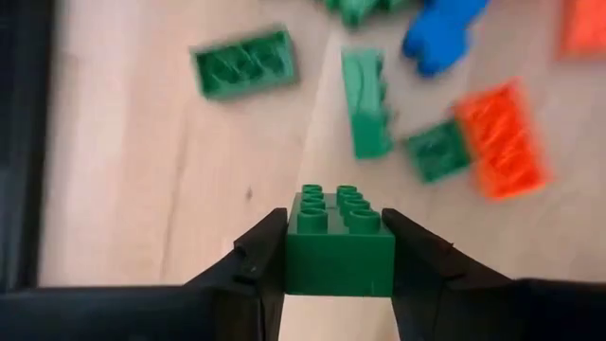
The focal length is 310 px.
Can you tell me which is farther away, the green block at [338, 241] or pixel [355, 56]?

Pixel [355, 56] lies farther out.

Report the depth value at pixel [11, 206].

24.6cm, roughly.

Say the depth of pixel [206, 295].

Around 3.5cm.

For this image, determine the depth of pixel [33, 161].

The depth is 24.6cm.

